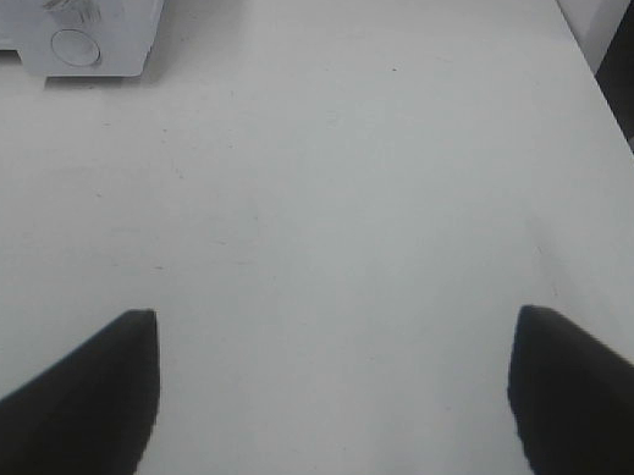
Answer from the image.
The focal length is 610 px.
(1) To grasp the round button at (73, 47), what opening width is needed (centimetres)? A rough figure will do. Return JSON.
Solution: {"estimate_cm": 4}
